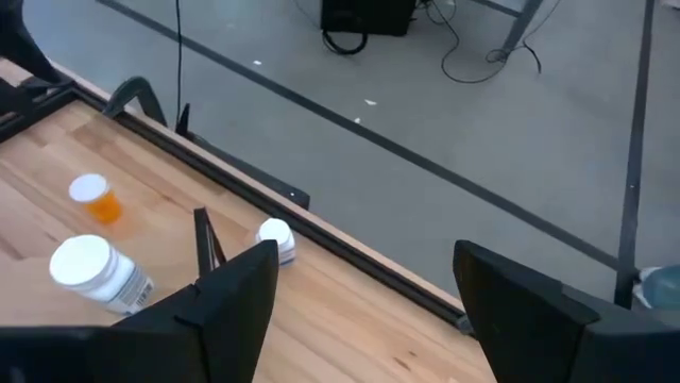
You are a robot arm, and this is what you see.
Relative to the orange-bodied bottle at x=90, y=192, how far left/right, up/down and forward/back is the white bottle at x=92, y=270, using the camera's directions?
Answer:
right: 15.6 cm, down: 5.7 cm, back: 21.3 cm
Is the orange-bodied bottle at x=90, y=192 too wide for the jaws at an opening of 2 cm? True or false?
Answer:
true
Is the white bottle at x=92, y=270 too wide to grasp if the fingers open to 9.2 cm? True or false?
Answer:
false
